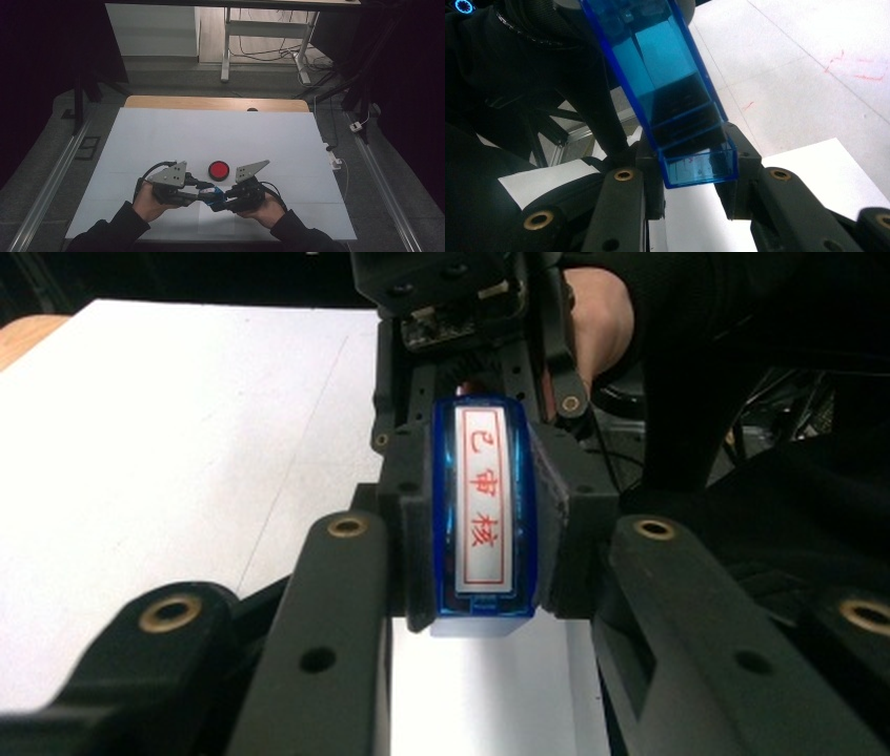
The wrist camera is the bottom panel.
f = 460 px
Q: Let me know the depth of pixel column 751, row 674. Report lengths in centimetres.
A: It's about 5.0 centimetres away.
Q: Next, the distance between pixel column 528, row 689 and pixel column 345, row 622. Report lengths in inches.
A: Around 7.4 inches, point to point.
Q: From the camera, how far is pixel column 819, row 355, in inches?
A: About 12.2 inches from the camera.
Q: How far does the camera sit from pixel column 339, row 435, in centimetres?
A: It's 35.1 centimetres away.
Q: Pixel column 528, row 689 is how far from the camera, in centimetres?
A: I'd say 22.3 centimetres.
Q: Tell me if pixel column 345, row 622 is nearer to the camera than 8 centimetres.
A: Yes.
